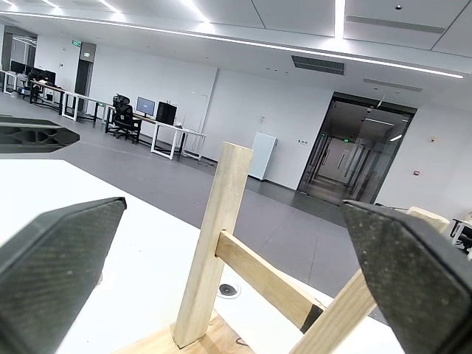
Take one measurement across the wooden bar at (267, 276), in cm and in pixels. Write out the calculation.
Physical size ≈ 2.5 cm
Edge pixels: (256, 290), (274, 268)
Size in pixels = √((274 - 256)² + (290 - 268)²) = 28 px
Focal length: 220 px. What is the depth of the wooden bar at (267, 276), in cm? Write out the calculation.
Distance = focal length × physical size / size in pixels = 220 × 2.5 / 28 = 19.6 cm
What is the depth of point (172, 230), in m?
0.50
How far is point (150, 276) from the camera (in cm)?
34.3
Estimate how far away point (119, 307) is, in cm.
27.6
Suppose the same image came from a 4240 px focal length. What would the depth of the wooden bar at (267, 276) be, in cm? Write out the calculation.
Distance = focal length × physical size / size in pixels = 4240 × 2.5 / 28 = 378.6 cm
